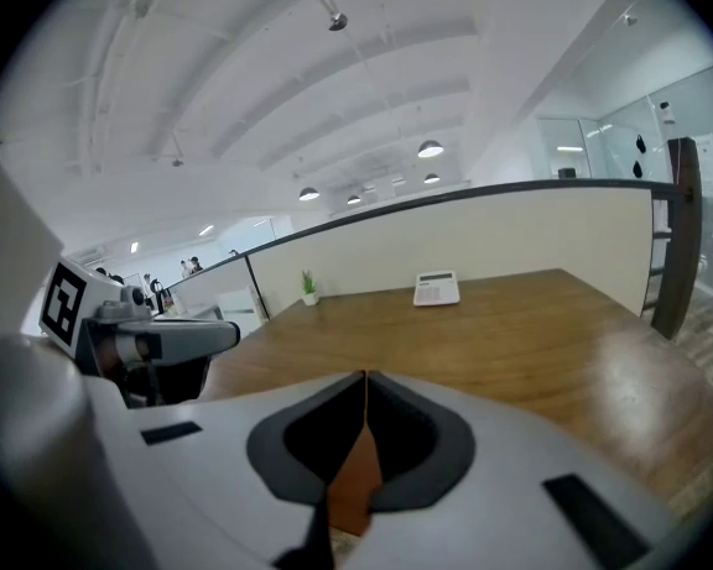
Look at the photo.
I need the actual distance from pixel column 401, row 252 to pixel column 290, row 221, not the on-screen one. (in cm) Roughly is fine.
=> That's roughly 583 cm.
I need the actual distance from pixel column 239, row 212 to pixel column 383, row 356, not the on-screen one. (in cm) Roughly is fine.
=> That's roughly 530 cm.
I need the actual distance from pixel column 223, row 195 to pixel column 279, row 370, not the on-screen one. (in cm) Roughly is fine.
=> That's roughly 530 cm.
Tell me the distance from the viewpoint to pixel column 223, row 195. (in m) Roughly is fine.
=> 3.87 m from the camera.
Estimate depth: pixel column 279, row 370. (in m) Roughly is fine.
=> 0.36 m from the camera.
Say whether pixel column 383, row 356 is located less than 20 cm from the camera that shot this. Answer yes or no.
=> No.
